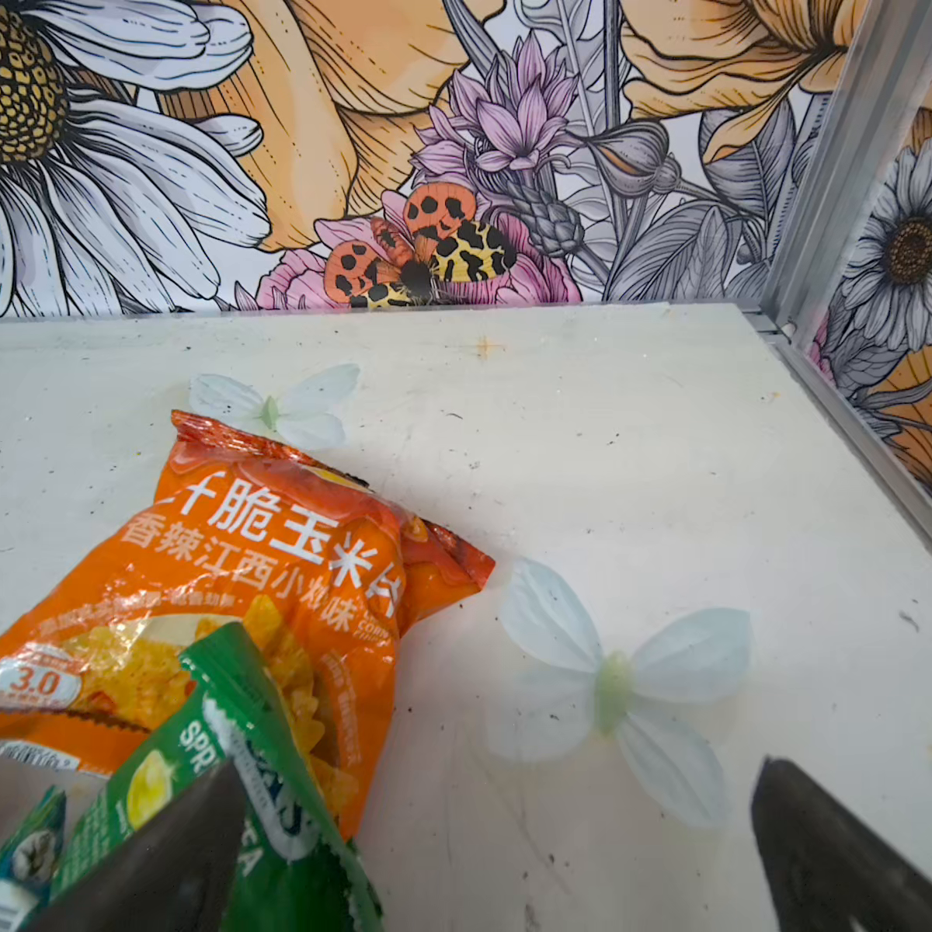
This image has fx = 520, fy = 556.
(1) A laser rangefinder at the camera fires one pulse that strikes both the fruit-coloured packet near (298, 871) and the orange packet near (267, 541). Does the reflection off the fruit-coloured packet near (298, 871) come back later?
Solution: No
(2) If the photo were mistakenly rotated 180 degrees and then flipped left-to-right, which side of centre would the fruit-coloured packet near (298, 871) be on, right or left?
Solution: Left
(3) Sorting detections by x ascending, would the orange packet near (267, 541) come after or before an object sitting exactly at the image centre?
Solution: Before
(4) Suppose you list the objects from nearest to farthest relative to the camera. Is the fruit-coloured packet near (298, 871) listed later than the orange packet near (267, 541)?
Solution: No
